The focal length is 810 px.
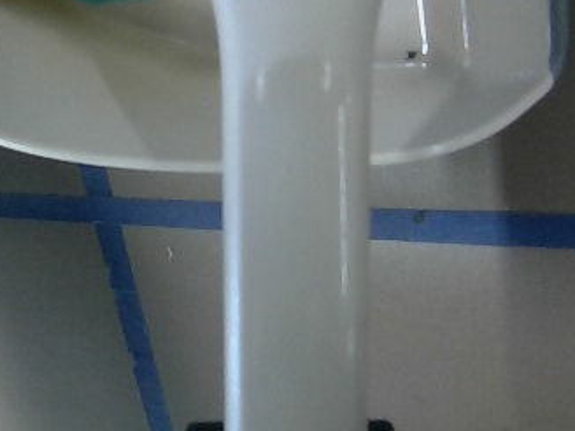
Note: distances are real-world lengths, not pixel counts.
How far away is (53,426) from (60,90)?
0.17 m

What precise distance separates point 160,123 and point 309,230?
0.10 meters

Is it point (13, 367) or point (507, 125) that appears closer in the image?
point (507, 125)

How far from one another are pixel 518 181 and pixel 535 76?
2.8cm

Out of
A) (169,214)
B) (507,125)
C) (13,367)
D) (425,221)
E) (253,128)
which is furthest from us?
(13,367)

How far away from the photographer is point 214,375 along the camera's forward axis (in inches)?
10.78

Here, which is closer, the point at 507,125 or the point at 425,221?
the point at 507,125

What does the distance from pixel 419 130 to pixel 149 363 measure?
141 mm

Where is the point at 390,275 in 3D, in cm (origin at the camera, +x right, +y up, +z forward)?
(2.8, -1.7, 22.8)

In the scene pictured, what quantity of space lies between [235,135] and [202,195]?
113mm

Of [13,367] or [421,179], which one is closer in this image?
[421,179]

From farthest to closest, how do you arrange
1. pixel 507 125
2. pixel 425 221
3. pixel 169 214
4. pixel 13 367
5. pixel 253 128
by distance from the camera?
pixel 13 367 > pixel 169 214 > pixel 425 221 > pixel 507 125 > pixel 253 128

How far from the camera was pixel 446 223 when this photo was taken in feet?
0.70

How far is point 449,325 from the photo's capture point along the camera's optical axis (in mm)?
229

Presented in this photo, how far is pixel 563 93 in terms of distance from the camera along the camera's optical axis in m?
0.19

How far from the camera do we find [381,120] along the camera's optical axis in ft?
0.63

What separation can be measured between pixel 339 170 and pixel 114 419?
212mm

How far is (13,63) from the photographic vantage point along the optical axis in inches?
8.21

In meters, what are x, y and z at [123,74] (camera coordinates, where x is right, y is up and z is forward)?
(-0.044, 0.038, 0.215)

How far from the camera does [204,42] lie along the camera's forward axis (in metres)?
0.21

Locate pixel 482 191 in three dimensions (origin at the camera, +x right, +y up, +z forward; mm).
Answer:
(49, 6, 205)

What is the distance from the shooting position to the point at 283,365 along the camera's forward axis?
0.425 feet

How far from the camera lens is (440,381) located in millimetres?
240
